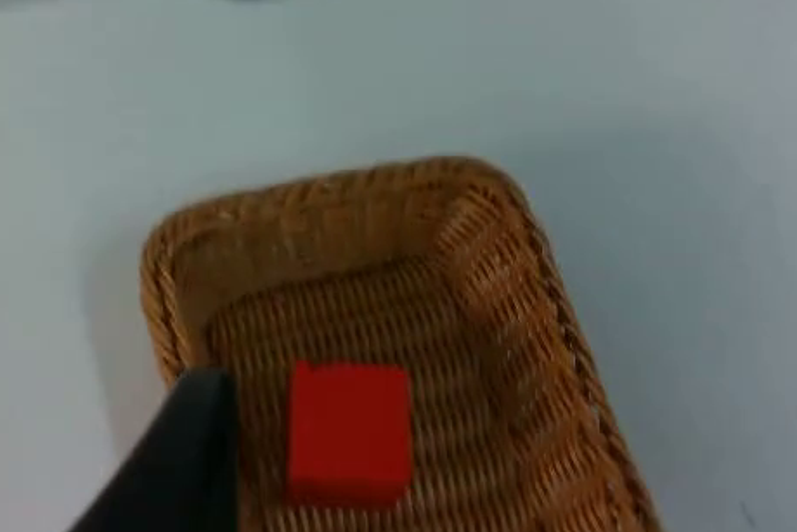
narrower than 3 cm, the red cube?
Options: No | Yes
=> No
